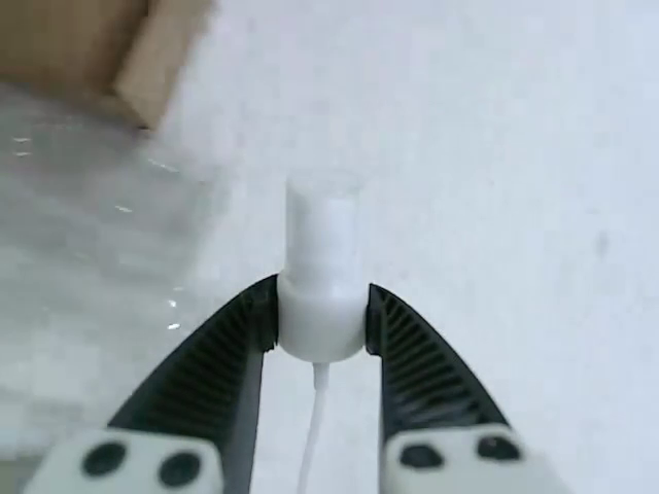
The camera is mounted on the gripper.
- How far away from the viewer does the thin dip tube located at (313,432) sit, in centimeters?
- I'd say 23.1cm.
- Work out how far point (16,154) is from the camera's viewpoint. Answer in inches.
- Maybe 8.4in.
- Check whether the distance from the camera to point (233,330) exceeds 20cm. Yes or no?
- No
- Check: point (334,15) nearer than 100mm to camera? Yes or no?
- No
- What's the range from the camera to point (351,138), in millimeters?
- 241mm or so.
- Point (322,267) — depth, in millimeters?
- 125mm from the camera.
